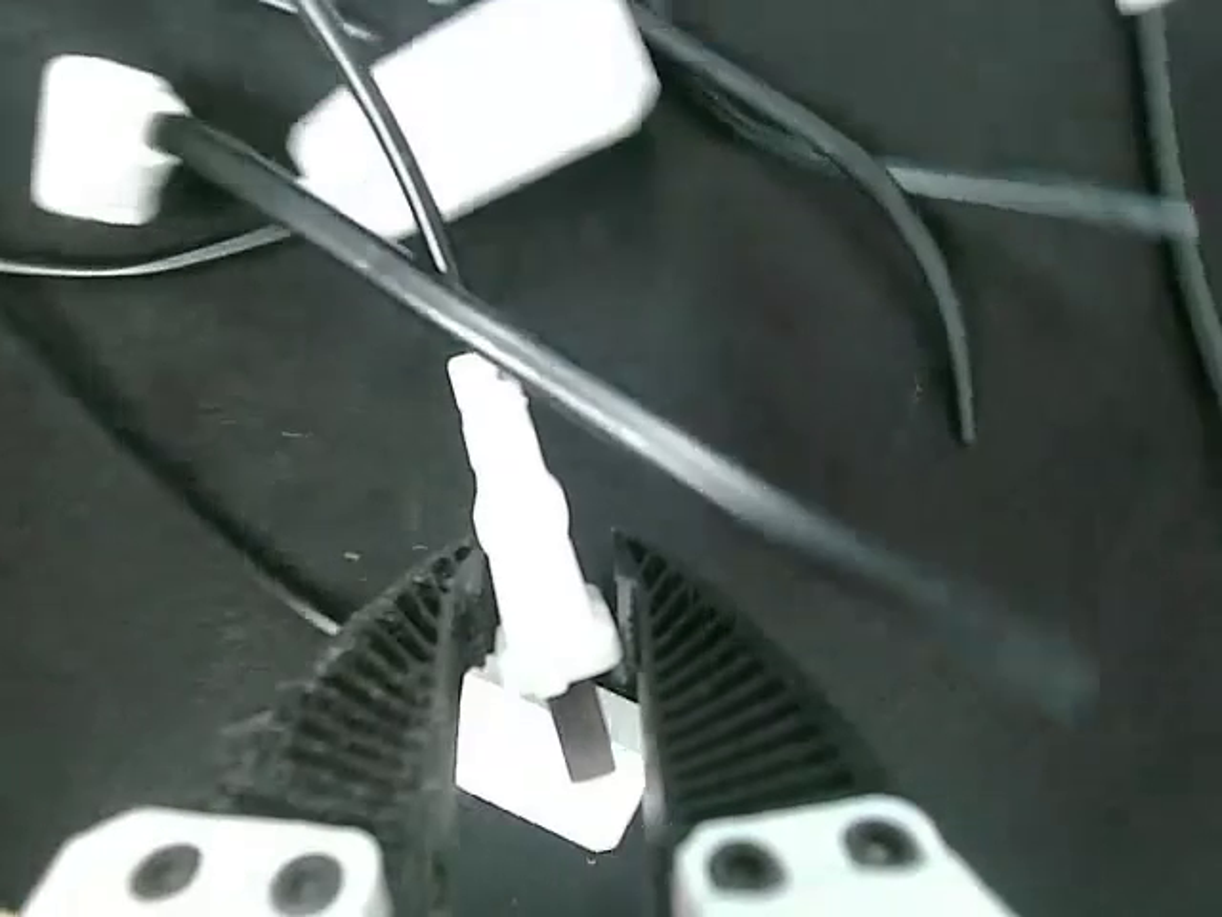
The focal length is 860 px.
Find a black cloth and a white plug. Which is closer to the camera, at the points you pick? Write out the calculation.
Black cloth: pixel (715, 277), depth: about 16.2 cm
White plug: pixel (100, 170), depth: about 13.6 cm
Depths: 13.6 < 16.2
Answer: white plug
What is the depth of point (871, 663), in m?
0.19
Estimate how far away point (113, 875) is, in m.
0.07
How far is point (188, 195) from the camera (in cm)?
15.3
